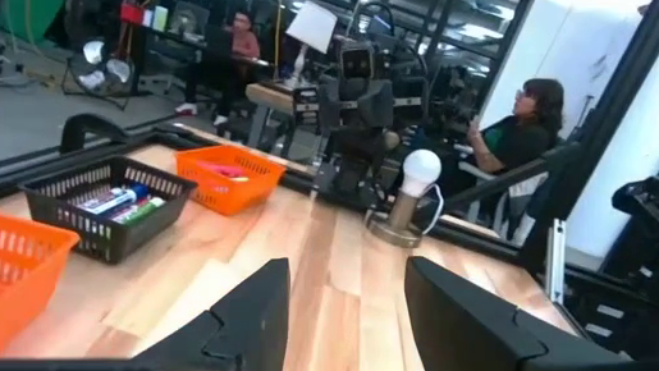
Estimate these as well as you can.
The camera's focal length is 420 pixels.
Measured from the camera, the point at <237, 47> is 157.8 inches away.
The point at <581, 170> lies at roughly 27.9 inches from the camera.
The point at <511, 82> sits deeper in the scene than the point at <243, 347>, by 145.2 inches.
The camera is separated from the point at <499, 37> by 149.0 inches.
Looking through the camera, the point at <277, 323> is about 3.2 inches away.
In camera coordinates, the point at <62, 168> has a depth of 20.1 inches.
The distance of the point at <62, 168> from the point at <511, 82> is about 152.5 inches.
